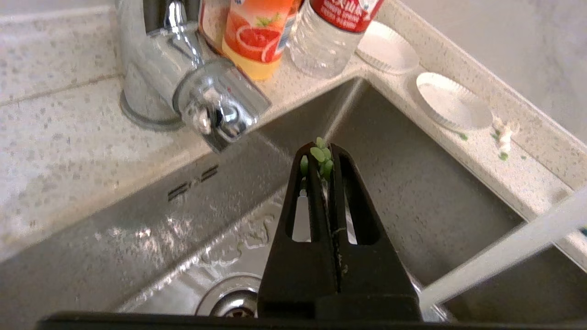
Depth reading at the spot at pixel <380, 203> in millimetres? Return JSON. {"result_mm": 497}
